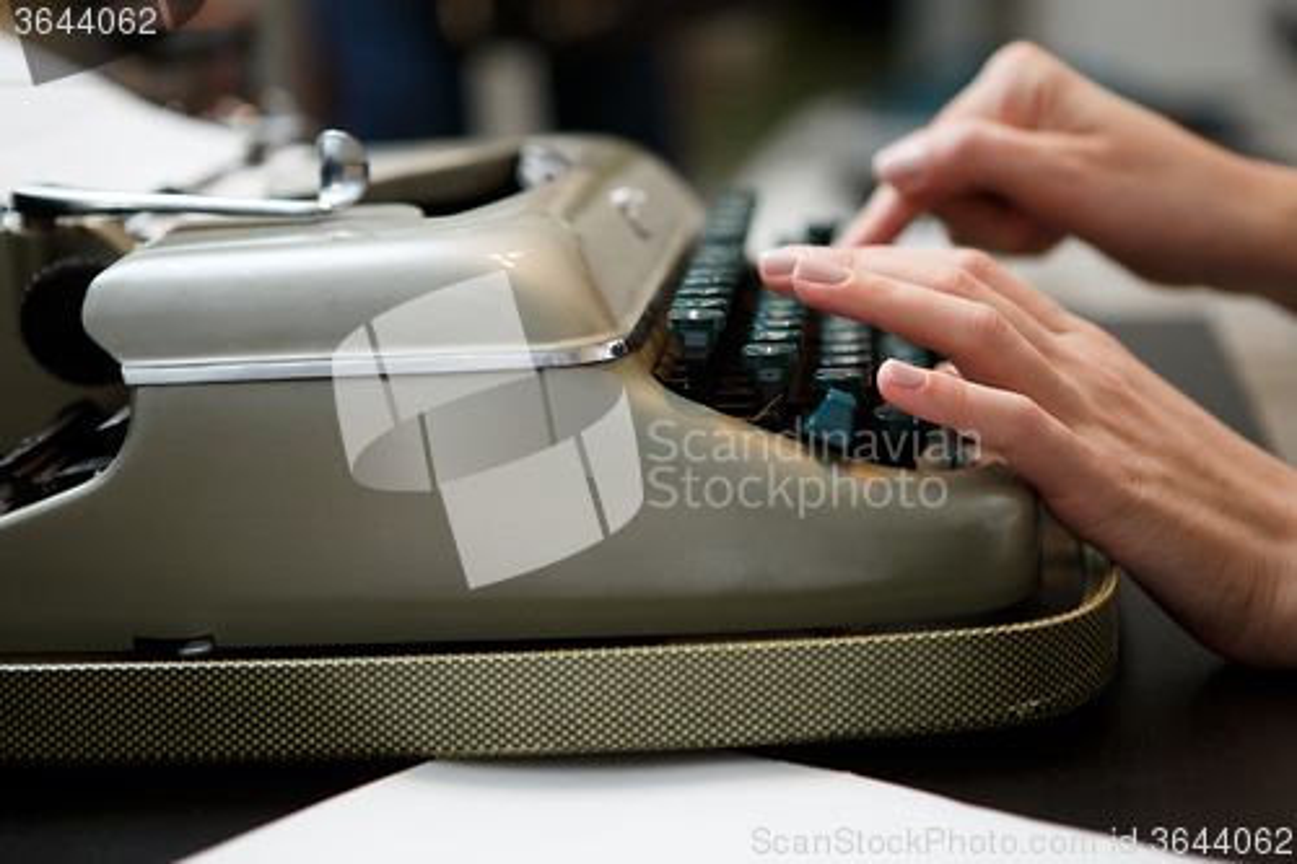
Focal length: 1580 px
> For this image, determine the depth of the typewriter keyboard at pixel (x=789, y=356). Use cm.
42.5
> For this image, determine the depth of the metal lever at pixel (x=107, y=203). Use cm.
45.3
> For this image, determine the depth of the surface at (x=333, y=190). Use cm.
46.2
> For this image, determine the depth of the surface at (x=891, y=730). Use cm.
40.0
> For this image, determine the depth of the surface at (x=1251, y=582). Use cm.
42.5
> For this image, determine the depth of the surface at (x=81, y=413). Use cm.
47.0
